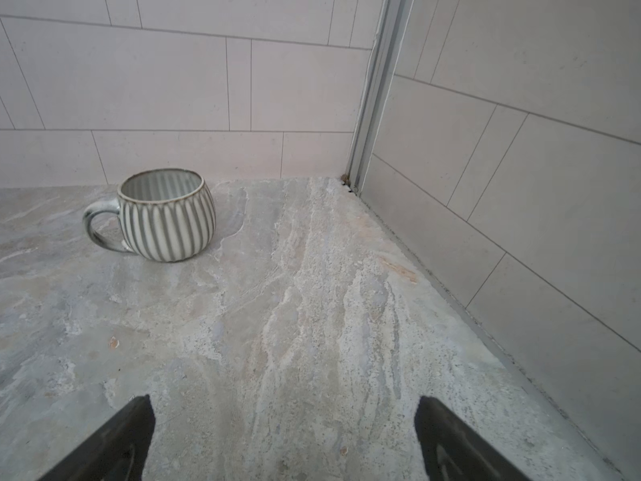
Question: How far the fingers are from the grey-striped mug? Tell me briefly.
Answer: Straight-line range from the fingertips to the grey-striped mug: 224 millimeters.

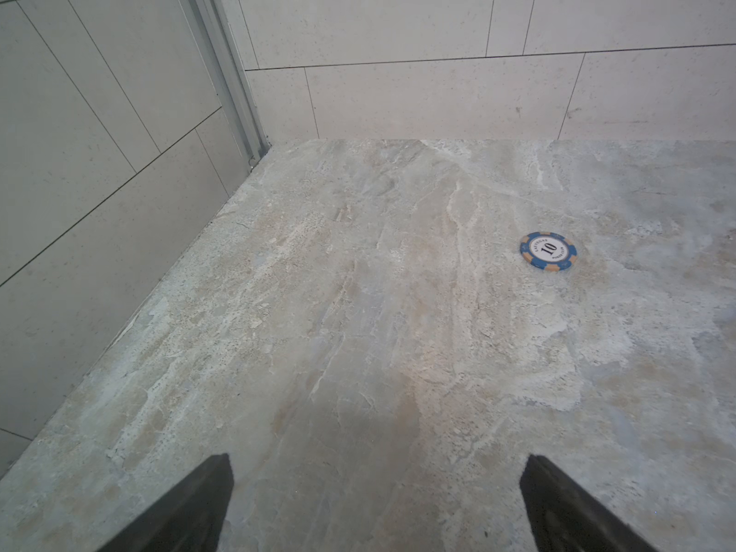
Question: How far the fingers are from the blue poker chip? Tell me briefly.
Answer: Straight-line range from the fingertips to the blue poker chip: 218 millimeters.

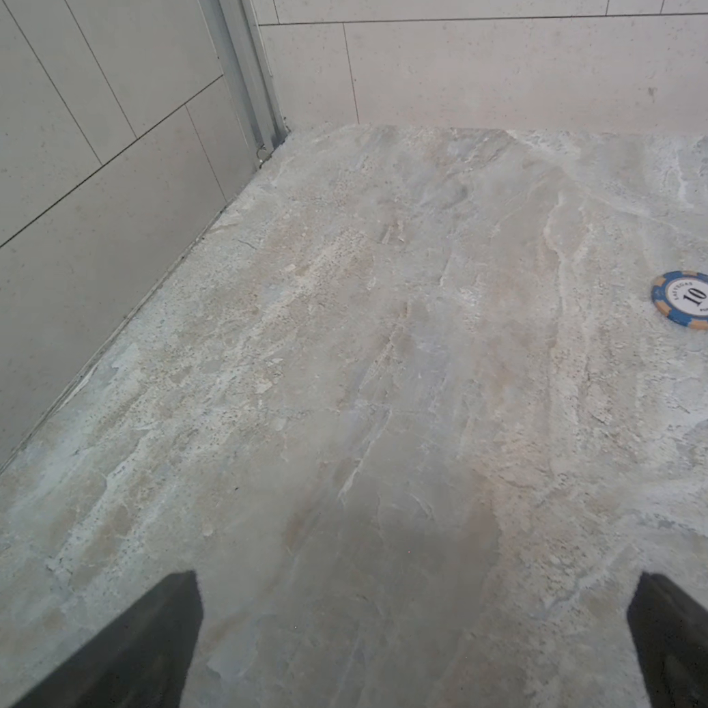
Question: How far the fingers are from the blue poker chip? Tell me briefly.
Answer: Straight-line range from the fingertips to the blue poker chip: 227 millimeters.

